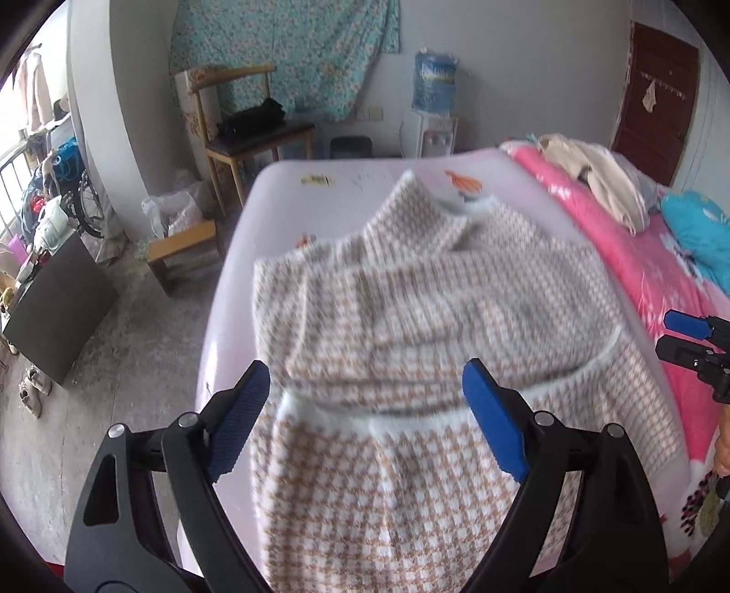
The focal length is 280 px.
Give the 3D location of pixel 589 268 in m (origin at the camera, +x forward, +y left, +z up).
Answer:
(0.307, -0.317, 0.032)

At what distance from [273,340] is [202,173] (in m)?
1.566

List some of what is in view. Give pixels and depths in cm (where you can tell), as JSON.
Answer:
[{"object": "low stool", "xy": [183, 251], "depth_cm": 83.7}, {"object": "dark box", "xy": [59, 314]}, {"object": "large tan-and-white houndstooth garment", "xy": [410, 319], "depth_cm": 25.6}, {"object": "wooden chair", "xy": [247, 132], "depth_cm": 93.4}, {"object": "pale pink bed sheet", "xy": [283, 182], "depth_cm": 49.2}, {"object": "water dispenser", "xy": [433, 105]}]

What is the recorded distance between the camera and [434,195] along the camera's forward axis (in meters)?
0.478

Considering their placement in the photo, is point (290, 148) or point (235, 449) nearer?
point (235, 449)

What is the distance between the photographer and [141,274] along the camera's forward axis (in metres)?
0.985

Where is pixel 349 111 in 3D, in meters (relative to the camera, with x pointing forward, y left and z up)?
(1.410, 0.102, 1.055)

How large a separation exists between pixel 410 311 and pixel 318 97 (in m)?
1.612

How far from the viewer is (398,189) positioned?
362 mm

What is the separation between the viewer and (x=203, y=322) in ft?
2.775

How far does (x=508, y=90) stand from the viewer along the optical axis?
139.8 centimetres

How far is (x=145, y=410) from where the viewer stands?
61.7 centimetres

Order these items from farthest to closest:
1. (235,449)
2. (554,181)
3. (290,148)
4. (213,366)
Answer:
(290,148)
(554,181)
(213,366)
(235,449)

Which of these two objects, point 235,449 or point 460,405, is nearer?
point 235,449

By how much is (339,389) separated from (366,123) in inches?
68.51

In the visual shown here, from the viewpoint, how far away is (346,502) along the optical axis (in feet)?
0.533

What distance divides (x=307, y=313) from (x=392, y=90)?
1703mm

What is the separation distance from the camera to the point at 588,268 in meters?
0.307
